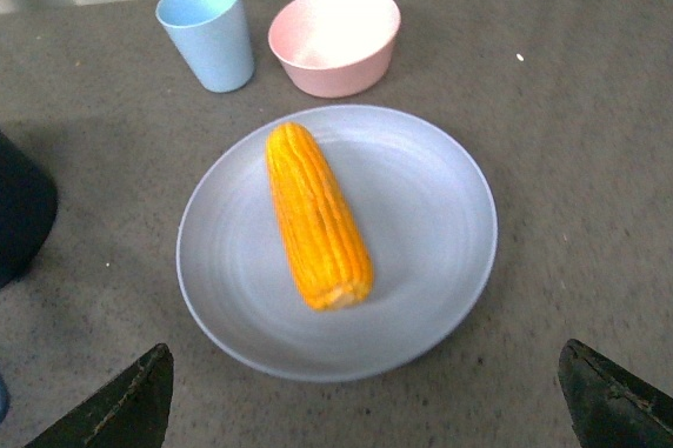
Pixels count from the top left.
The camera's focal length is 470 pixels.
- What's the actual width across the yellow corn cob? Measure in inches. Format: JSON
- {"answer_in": 1.9}
